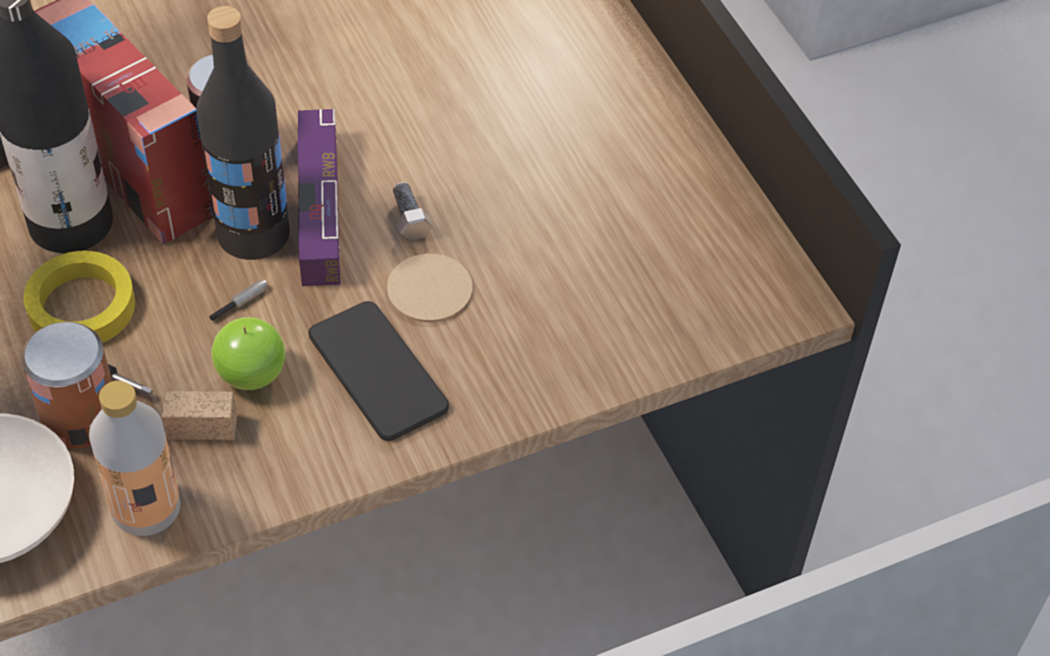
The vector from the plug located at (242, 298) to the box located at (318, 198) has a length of 0.13 meters.
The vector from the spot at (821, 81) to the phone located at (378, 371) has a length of 1.44 meters.
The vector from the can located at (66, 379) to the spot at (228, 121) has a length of 0.29 meters.
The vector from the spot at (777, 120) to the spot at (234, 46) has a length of 0.57 meters.
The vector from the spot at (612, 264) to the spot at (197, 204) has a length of 0.43 meters.
